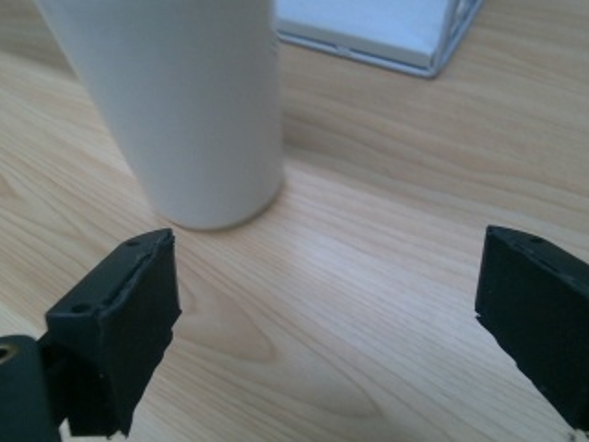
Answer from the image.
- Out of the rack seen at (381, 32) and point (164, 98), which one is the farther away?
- Probably the rack seen at (381, 32).
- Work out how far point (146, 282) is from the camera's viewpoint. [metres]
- Roughly 0.076 metres.
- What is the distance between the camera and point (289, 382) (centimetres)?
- 13.7 centimetres or so.
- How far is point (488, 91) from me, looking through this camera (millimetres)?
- The camera is 228 millimetres from point (488, 91).
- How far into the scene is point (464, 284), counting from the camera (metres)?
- It's 0.157 metres away.
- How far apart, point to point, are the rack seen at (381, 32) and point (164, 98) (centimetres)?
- That's roughly 16.9 centimetres.
